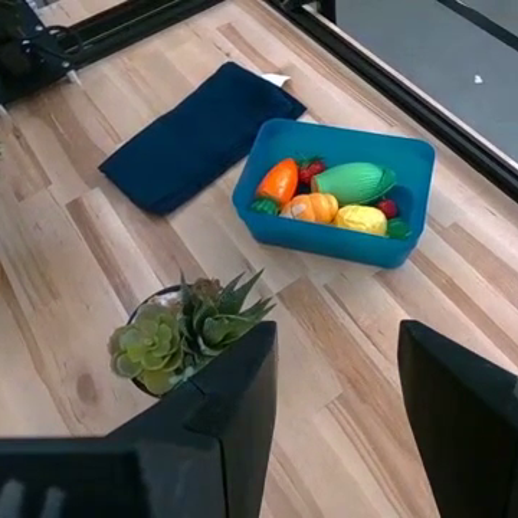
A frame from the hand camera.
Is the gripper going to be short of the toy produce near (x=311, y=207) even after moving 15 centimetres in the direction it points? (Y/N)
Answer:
Y
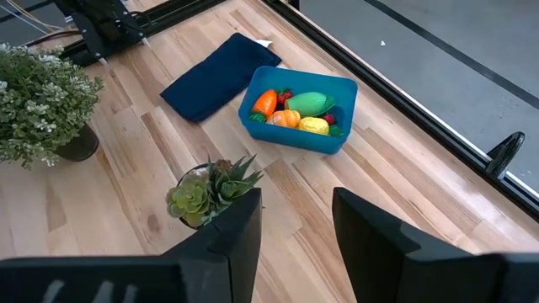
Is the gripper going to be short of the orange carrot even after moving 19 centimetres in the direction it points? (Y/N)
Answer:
Y
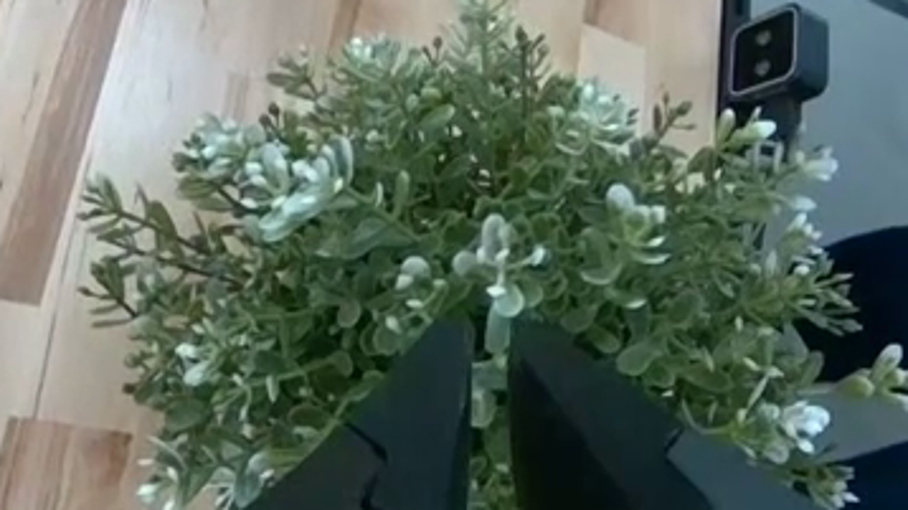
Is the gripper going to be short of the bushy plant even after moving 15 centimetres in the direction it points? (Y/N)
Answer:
N
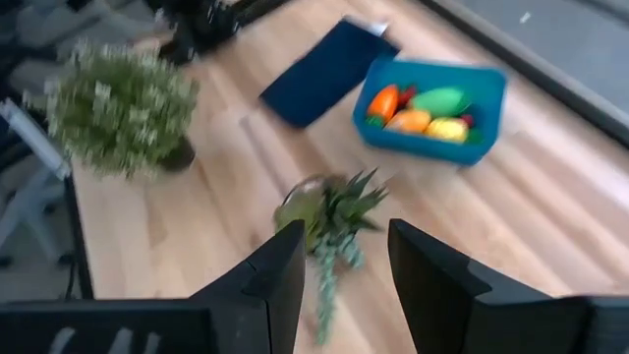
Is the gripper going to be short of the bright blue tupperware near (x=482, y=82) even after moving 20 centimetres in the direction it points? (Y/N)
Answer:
Y
